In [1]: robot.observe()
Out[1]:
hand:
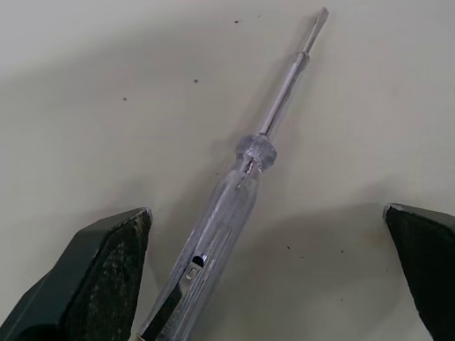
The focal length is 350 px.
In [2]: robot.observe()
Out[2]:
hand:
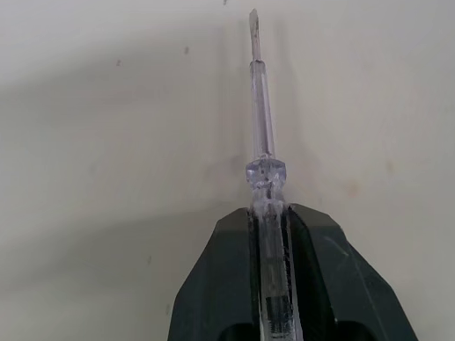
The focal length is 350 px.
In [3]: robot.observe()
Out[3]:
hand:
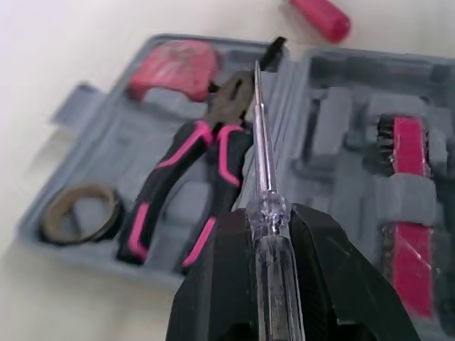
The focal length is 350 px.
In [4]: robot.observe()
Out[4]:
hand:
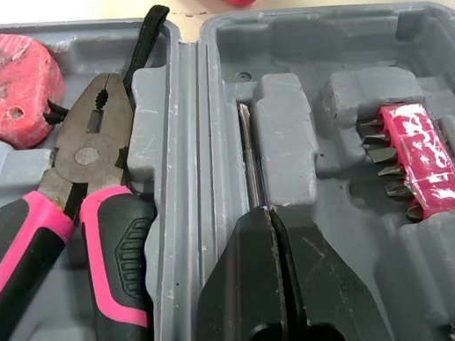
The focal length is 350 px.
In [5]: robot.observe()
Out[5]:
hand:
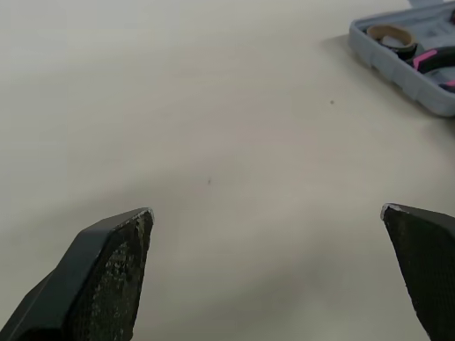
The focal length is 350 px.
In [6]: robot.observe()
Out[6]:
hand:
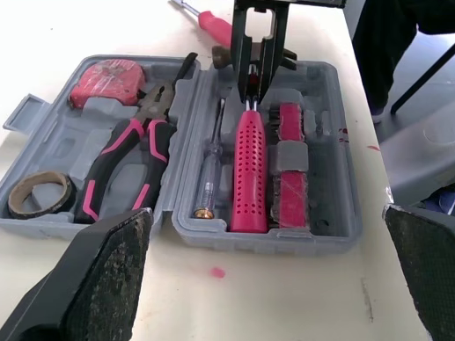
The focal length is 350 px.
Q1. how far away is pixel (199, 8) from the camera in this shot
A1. It's roughly 44.6 centimetres from the lens.

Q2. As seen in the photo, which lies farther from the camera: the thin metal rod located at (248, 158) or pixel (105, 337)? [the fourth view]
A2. The thin metal rod located at (248, 158) is farther.

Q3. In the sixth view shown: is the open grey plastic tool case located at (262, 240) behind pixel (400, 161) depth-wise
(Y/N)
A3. N

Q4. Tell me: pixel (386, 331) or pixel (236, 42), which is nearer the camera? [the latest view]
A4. Pixel (386, 331) is closer.

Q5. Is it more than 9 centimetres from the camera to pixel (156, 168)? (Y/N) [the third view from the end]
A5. Y

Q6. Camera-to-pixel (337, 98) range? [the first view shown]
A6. I'd estimate 11.6 centimetres.

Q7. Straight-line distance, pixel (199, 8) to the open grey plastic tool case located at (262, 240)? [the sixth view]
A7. Approximately 35.0 centimetres.

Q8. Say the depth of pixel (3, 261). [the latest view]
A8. Roughly 21.9 centimetres from the viewpoint.

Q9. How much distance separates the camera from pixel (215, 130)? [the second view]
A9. Close to 11.9 centimetres.

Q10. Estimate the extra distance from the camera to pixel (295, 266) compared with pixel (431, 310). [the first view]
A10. Pixel (295, 266) sits 2.6 centimetres further back.

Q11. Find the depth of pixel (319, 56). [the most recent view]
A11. Pixel (319, 56) sits about 36.5 centimetres away.

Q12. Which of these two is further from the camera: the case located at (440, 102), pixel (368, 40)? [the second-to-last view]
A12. It would be pixel (368, 40).

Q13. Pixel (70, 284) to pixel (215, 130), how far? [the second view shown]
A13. Just about 6.5 centimetres.

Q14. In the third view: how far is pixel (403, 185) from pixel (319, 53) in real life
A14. They're about 12.3 centimetres apart.

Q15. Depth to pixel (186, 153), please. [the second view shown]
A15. It's 11.6 centimetres away.

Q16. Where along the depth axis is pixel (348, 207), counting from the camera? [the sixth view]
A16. I'd say 22.2 centimetres.

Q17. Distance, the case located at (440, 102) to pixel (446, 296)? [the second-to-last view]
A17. Somewhere around 19.5 centimetres.

